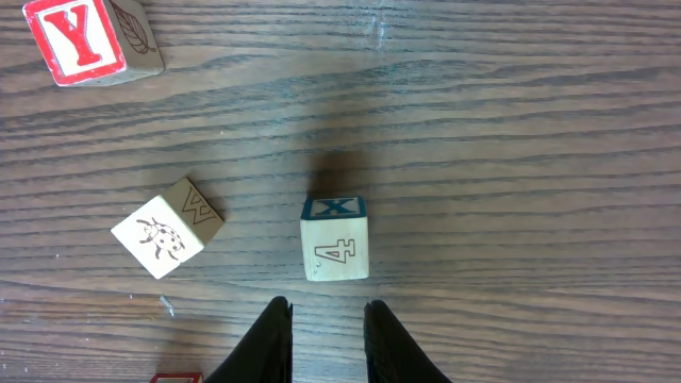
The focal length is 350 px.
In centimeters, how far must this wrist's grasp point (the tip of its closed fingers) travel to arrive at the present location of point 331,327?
11.6

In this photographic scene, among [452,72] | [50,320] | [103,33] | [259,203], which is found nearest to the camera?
[103,33]

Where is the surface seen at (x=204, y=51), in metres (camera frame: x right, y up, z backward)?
(-0.061, 0.063, -0.157)

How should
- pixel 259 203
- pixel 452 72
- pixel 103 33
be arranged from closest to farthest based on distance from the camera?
1. pixel 103 33
2. pixel 452 72
3. pixel 259 203

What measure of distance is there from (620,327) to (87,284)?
1.013 feet

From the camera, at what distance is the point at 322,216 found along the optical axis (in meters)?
0.151

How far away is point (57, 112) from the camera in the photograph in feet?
0.544

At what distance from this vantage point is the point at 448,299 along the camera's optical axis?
0.195m

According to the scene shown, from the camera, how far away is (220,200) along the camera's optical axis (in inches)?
7.03

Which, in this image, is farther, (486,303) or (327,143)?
(486,303)

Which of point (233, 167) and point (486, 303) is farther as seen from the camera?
point (486, 303)

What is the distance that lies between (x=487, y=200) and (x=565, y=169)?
4.1 centimetres

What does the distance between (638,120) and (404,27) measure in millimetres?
122

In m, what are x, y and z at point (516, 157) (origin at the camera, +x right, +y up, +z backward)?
(0.089, 0.016, -0.170)

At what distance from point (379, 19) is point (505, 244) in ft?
0.430

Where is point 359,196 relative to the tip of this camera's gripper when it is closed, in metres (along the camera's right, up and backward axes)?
(0.011, 0.032, -0.080)

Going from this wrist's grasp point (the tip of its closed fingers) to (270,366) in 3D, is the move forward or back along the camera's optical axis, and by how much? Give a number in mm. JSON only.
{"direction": "back", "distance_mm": 30}

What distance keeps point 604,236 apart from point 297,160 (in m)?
0.168

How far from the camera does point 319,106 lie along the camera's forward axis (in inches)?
6.46

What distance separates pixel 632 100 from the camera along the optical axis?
162 millimetres

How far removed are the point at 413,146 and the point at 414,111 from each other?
0.017 m

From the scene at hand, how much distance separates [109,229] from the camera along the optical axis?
184 mm

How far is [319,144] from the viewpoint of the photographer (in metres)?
0.169

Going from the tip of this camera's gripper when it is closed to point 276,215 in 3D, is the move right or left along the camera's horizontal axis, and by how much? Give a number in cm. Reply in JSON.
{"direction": "left", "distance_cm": 3.2}

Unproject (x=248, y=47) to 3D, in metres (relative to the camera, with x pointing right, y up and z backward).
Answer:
(-0.040, 0.065, -0.157)

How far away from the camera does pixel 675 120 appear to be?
164 mm

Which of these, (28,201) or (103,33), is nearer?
(103,33)
